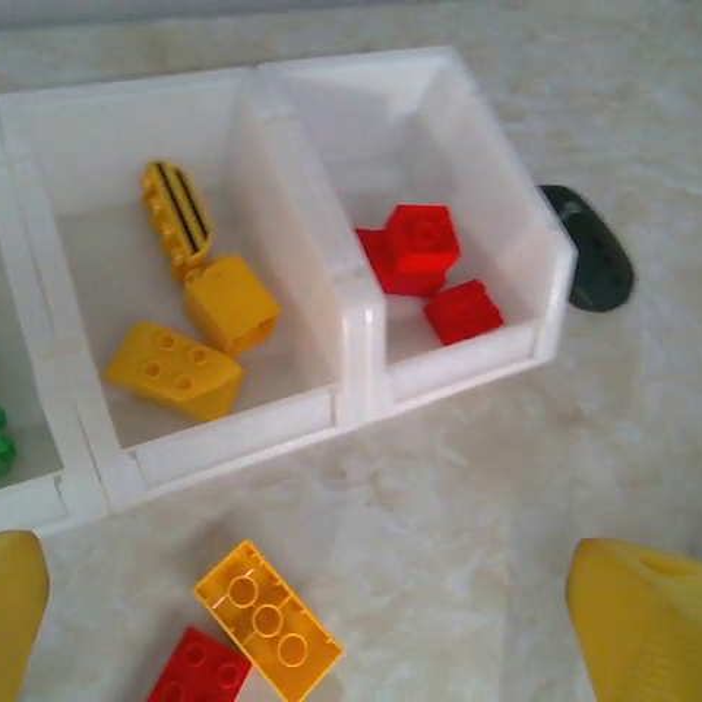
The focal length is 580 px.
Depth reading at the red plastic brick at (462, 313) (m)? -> 0.324 m
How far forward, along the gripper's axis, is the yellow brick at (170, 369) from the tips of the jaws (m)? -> 0.177 m
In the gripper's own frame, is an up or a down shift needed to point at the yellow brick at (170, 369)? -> down
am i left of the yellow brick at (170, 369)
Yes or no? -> no
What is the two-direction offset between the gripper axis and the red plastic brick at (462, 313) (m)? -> right by 0.088 m, down by 0.049 m
